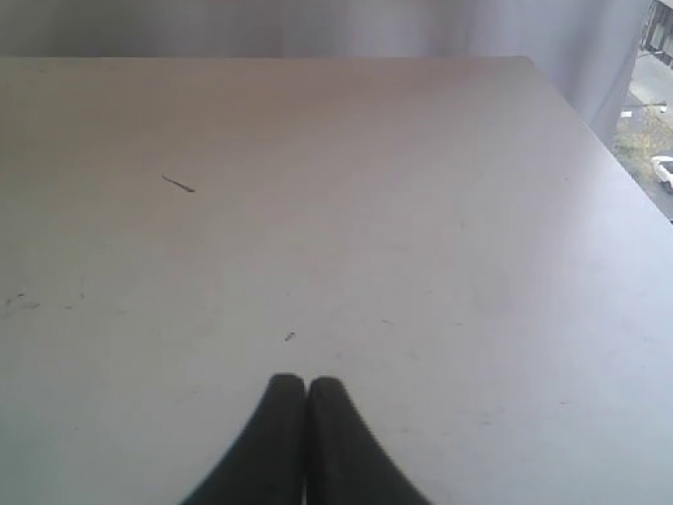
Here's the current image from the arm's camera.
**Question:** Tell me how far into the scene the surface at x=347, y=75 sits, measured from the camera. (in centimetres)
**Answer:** 65.5 cm

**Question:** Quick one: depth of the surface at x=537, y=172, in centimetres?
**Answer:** 48.5 cm

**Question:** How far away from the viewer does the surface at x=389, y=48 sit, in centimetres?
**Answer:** 72.0 cm

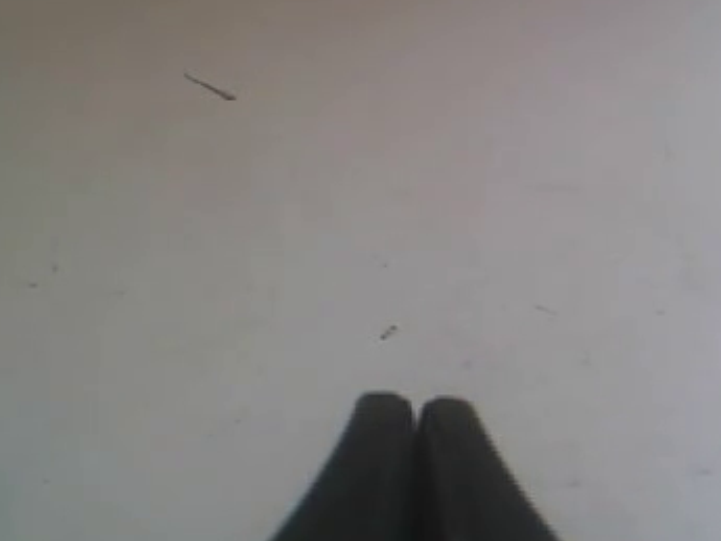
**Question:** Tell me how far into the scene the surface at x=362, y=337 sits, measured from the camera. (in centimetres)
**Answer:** 32.6 cm

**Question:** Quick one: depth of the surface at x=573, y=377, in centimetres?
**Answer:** 31.0 cm

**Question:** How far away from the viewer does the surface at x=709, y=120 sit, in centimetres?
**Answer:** 41.1 cm

